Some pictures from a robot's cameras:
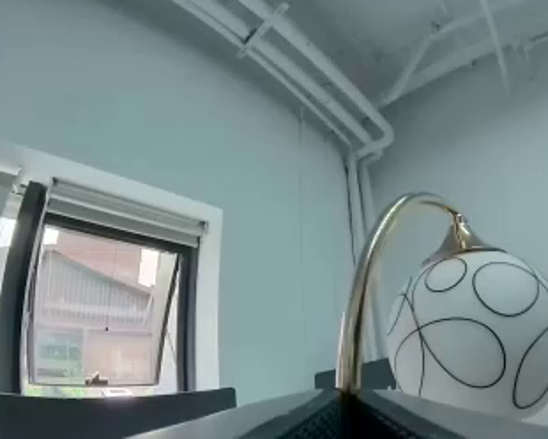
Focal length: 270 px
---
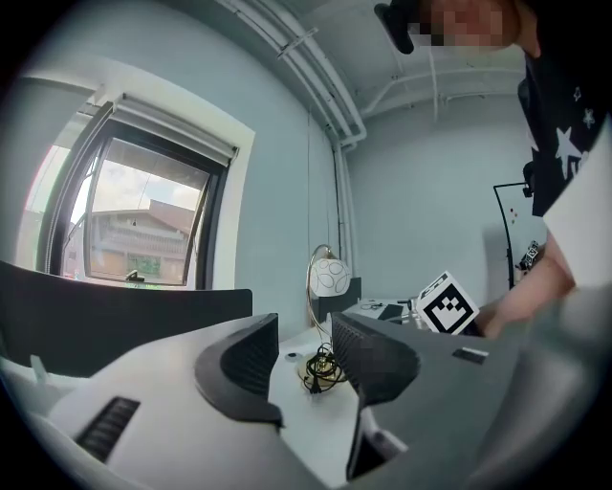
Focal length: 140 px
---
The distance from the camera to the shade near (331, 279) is 0.41 m.
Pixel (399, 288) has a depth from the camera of 1.32 m.
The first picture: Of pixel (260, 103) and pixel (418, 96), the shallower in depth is pixel (260, 103).
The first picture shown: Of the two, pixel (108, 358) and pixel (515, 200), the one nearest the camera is pixel (108, 358).
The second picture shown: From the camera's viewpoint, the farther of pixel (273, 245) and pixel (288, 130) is pixel (288, 130).
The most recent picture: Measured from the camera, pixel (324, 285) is 0.41 m away.
